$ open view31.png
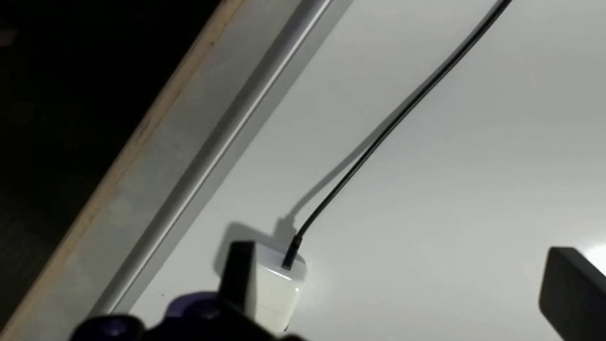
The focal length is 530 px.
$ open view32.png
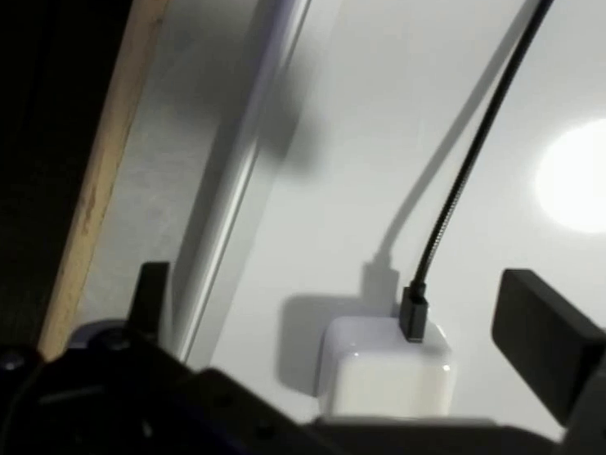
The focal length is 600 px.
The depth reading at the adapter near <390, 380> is 8.8 inches.
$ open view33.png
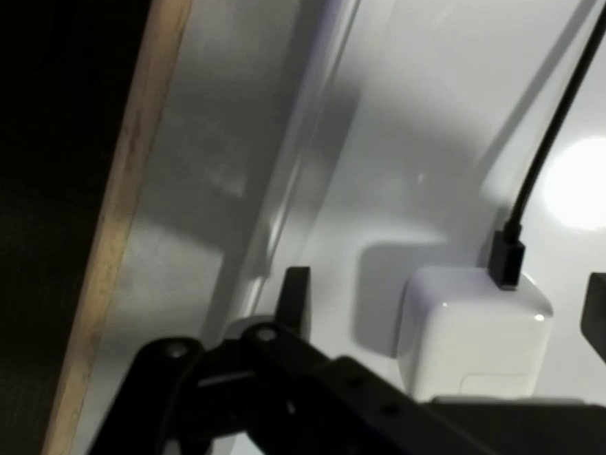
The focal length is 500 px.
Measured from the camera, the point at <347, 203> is 6.7 inches away.
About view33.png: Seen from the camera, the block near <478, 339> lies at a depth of 6.2 inches.
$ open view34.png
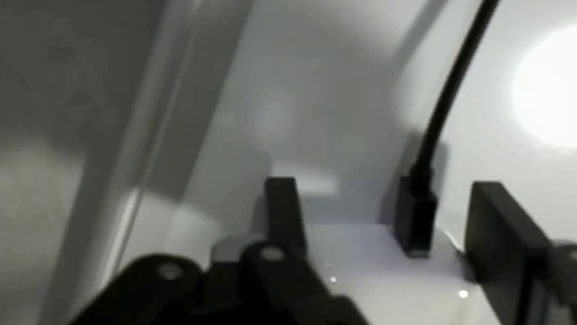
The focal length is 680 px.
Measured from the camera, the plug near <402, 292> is 6.2 inches away.
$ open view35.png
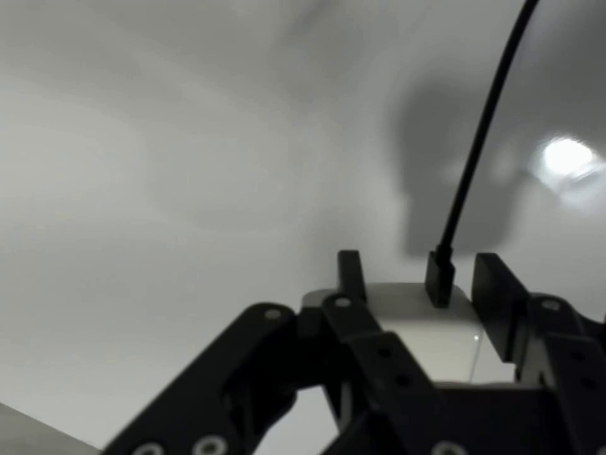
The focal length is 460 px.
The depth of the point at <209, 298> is 9.8 inches.
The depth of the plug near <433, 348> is 6.1 inches.
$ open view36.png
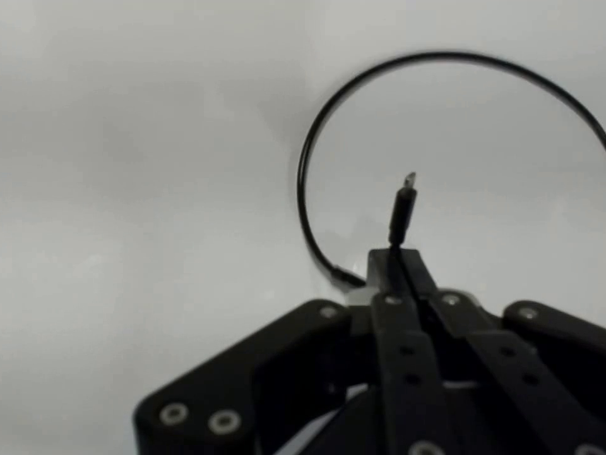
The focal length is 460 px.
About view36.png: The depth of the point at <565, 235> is 11.6 inches.
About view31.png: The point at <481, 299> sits 13.1 inches from the camera.
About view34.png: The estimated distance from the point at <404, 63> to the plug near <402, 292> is 2.2 inches.
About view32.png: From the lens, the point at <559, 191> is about 9.0 inches away.
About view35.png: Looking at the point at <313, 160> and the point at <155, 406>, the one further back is the point at <313, 160>.
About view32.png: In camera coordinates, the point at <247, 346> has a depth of 9.7 inches.
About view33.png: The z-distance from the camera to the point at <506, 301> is 6.1 inches.
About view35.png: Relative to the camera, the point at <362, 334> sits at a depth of 4.1 inches.
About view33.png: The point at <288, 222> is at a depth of 6.9 inches.
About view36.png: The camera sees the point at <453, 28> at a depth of 10.3 inches.
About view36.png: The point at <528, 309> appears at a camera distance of 4.7 inches.
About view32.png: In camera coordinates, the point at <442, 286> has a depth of 9.5 inches.
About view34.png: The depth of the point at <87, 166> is 7.1 inches.
